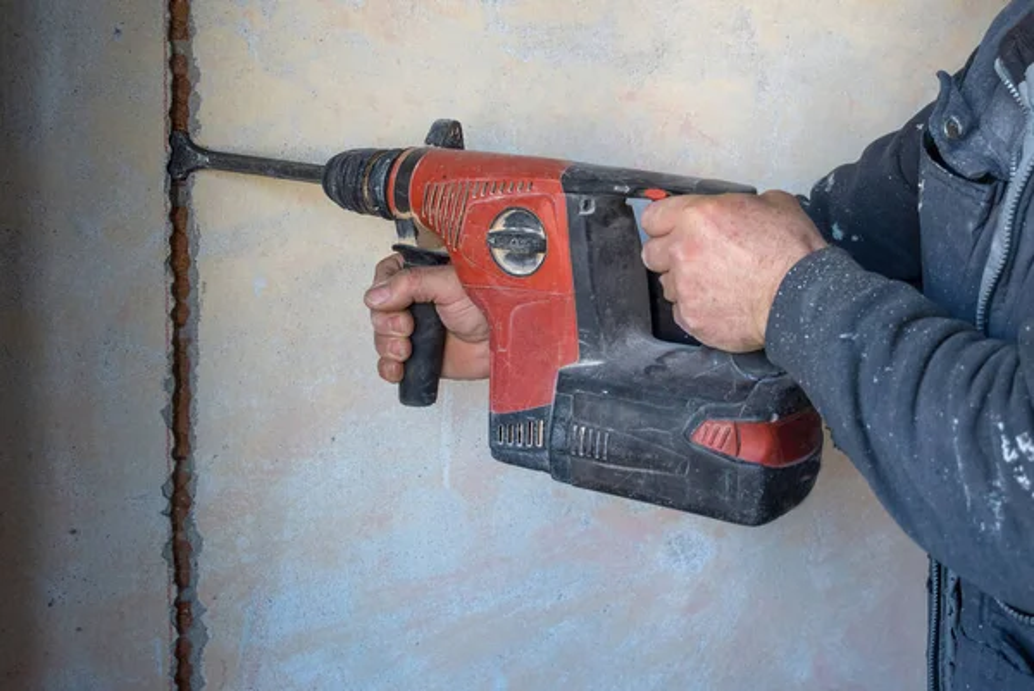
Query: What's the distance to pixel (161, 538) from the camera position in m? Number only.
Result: 1.36
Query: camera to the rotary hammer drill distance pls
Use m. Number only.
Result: 1.11
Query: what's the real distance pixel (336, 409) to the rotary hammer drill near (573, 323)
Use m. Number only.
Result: 0.35
